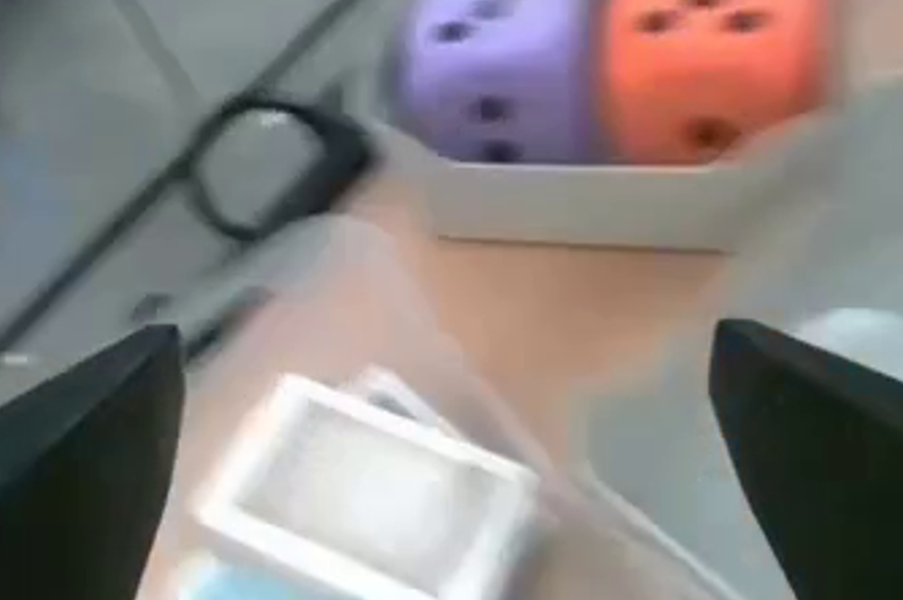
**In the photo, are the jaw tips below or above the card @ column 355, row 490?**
In the photo, the jaw tips are above the card @ column 355, row 490.

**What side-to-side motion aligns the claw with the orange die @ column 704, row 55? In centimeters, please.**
About 12.0 centimeters right, I think.

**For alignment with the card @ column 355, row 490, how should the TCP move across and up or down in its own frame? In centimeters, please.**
The gripper should go 1.2 centimeters left and 13.0 centimeters down.

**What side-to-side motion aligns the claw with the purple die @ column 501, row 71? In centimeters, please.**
About 4.8 centimeters right, I think.

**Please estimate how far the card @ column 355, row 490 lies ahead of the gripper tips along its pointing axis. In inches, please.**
The card @ column 355, row 490 is 5.4 inches ahead.

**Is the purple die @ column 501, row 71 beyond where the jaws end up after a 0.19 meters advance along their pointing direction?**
yes

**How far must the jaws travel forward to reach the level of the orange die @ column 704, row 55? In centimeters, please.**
Roughly 23.5 centimeters.

